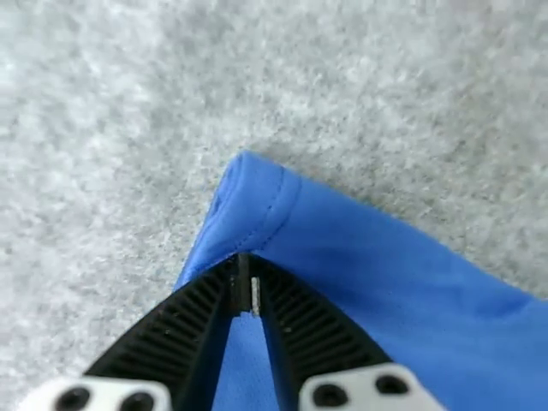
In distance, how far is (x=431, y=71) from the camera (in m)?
0.105

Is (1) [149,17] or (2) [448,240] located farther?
(2) [448,240]

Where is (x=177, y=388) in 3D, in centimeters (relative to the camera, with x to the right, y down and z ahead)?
(-1.7, 3.7, 7.7)

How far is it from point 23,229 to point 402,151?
0.382 ft

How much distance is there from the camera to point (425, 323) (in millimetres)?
126

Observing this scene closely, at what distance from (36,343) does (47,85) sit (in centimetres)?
9.1

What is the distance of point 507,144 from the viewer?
0.371 ft

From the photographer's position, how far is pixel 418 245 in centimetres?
11.8

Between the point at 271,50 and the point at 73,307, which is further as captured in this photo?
the point at 73,307

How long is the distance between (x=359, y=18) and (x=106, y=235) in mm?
96

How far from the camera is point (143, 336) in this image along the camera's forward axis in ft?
0.295

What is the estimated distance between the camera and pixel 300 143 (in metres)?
0.112

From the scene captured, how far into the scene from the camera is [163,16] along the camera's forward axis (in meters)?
0.099

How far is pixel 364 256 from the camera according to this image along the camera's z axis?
11.9cm

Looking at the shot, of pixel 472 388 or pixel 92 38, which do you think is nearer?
pixel 92 38

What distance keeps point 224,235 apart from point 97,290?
1.96 inches

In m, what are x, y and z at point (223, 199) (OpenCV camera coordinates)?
(-0.012, 0.000, 0.112)

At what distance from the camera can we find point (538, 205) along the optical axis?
12.1cm

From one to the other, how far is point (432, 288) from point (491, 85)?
0.062 metres

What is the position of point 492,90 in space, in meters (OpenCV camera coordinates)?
(0.063, -0.030, 0.107)
